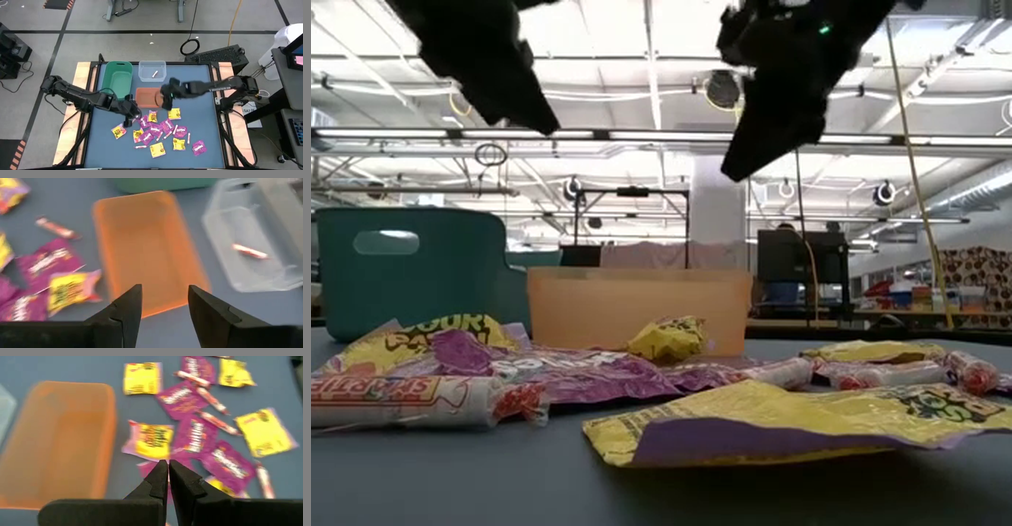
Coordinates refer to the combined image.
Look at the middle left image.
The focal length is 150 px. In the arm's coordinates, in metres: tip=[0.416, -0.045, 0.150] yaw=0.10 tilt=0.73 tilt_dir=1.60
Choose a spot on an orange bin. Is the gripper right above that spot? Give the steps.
Orange bin: at (141, 253)
Where the gripper would land: (154, 307)
Error right in the image ≈ -0.020 m
Error up in the image ≈ 0.098 m
Image right, in the arm's axes = (cos(yaw), sin(yaw)) = (cos(0.10), sin(0.10)) = (0.995, 0.100)
Image up, in the arm's axes = (-sin(yaw), cos(yaw)) = (-0.100, 0.995)
Move = error right · image right + error up · image up = -0.020 · (0.995, 0.100) + 0.098 · (-0.100, 0.995) = (-0.030, 0.096) m
Target = tip + move = (0.416, -0.045) + (-0.030, 0.096) = (0.386, 0.051) m
Length of the move = √((-0.030)² + 0.096²) = 0.101 m
Lined up (within 0.02 m)? 0.101 ≥ 0.02, so no
